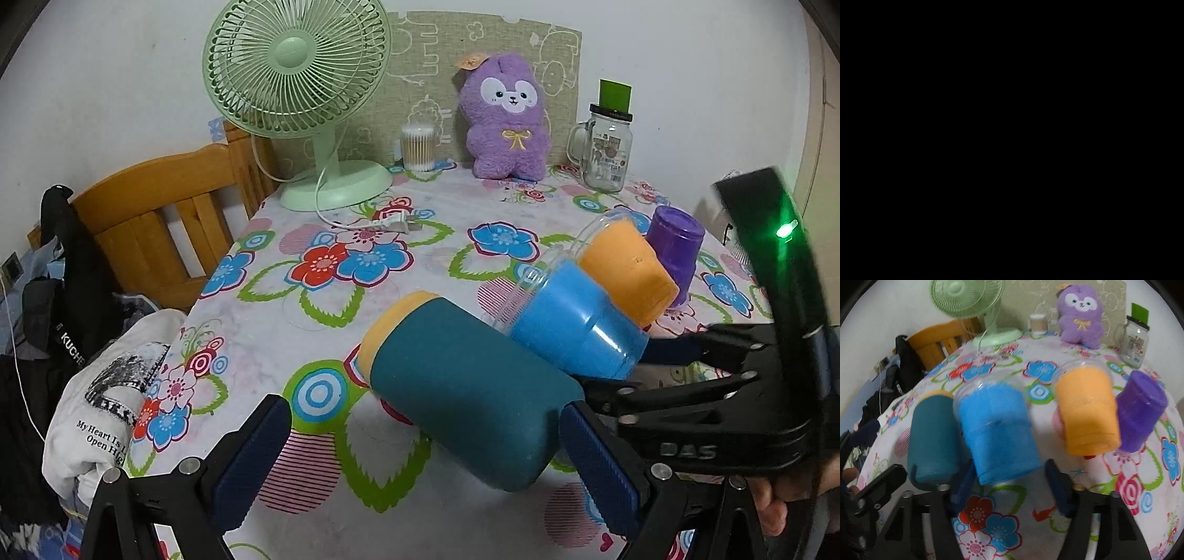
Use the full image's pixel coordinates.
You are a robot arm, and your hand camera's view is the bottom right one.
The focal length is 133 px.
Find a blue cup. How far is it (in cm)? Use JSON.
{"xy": [999, 430], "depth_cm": 9.2}
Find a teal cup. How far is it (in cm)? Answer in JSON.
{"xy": [932, 437], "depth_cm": 10.4}
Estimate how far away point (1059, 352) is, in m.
0.261
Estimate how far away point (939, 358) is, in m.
0.633
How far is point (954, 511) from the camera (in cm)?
6.3
